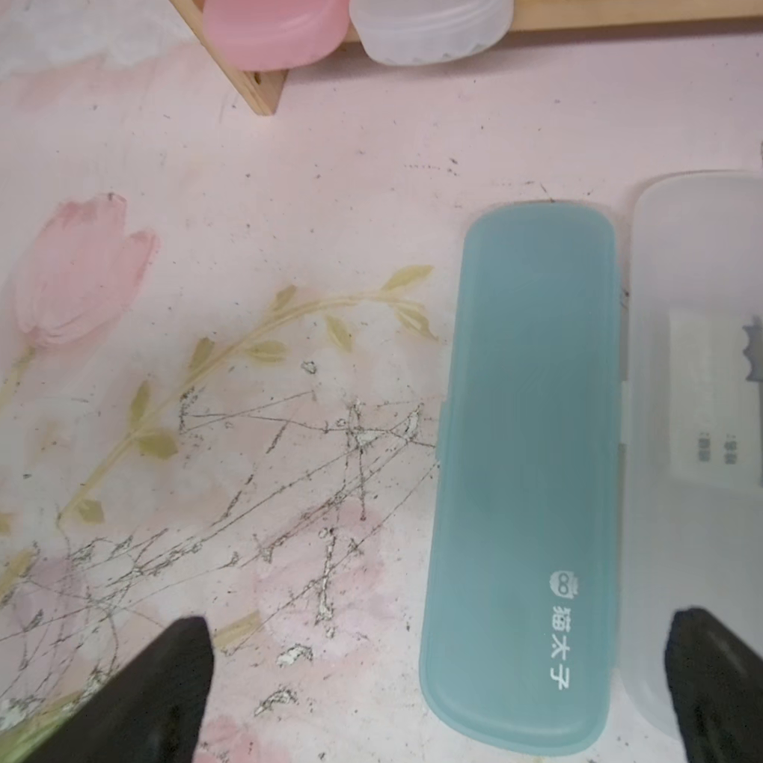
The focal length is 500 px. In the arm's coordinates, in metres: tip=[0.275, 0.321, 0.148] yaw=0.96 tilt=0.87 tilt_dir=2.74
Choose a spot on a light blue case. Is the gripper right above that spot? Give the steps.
Light blue case: at (519, 622)
Spot straight below the gripper: (508, 603)
Gap right in the picture ≈ 0.004 m
Gap up in the picture ≈ -0.007 m
Picture right, in the arm's axes = (cos(yaw), sin(yaw)) = (cos(0.96), sin(0.96)) = (0.574, 0.819)
Picture up, in the arm's axes = (-sin(yaw), cos(yaw)) = (-0.819, 0.574)
Move = gap right * picture right + gap up * picture up = 0.004 * (0.574, 0.819) + (-0.007) * (-0.819, 0.574) = (0.008, -0.001) m
Goal = tip + move = (0.275, 0.321) + (0.008, -0.001) = (0.283, 0.320) m
Length of the move = sqrt(0.008^2 + (-0.001)^2) = 0.008 m
Lined up (within 0.02 m)? 0.008 < 0.02, so yes
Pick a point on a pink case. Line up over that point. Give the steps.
Pink case: at (274, 9)
Spot straight below the gripper: (508, 603)
Gap right in the picture ≈ -0.092 m
Gap up in the picture ≈ 0.241 m
Picture right, in the arm's axes = (cos(yaw), sin(yaw)) = (cos(0.96), sin(0.96)) = (0.574, 0.819)
Picture up, in the arm's axes = (-sin(yaw), cos(yaw)) = (-0.819, 0.574)
Move = gap right * picture right + gap up * picture up = -0.092 * (0.574, 0.819) + 0.241 * (-0.819, 0.574) = (-0.250, 0.063) m
Goal = tip + move = (0.275, 0.321) + (-0.250, 0.063) = (0.025, 0.384) m
Length of the move = sqrt((-0.250)^2 + 0.063^2) = 0.258 m
Already lined up (within 0.02 m)? 0.258 >= 0.02, so no
